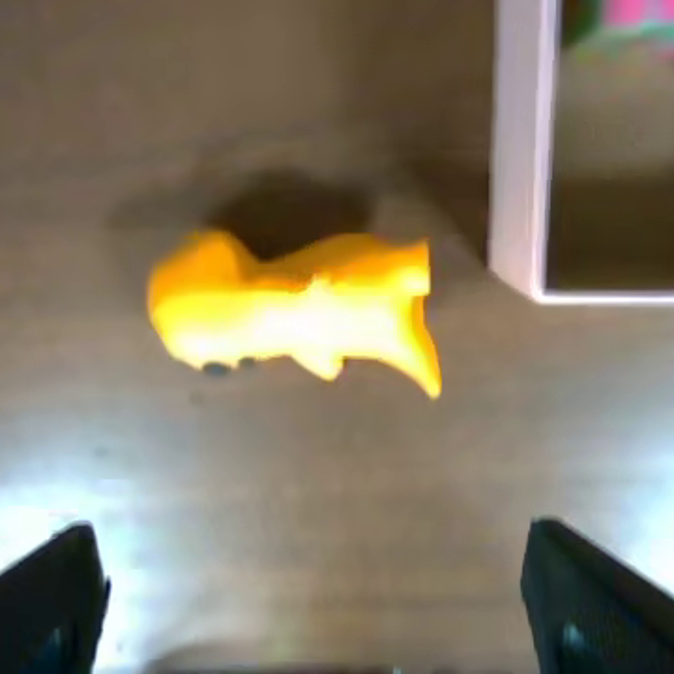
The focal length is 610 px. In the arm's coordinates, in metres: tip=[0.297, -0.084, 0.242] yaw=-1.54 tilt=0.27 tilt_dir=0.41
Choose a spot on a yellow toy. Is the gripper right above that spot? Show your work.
Yellow toy: pixel (321, 306)
Where the gripper would land: (362, 327)
Gap right in the picture ≈ -0.019 m
Gap up in the picture ≈ 0.011 m
Picture right, in the arm's axes = (cos(yaw), sin(yaw)) = (cos(-1.54), sin(-1.54)) = (0.031, -1.000)
Picture up, in the arm's axes = (-sin(yaw), cos(yaw)) = (1.000, 0.031)
Move = gap right × picture right + gap up × picture up = -0.019 × (0.031, -1.000) + 0.011 × (1.000, 0.031) = (0.010, 0.019) m
Goal = tip + move = (0.297, -0.084) + (0.010, 0.019) = (0.307, -0.065) m
Length of the move = √(0.010² + 0.019²) = 0.021 m
Lined up (within 0.02 m)? 0.021 ≥ 0.02, so no
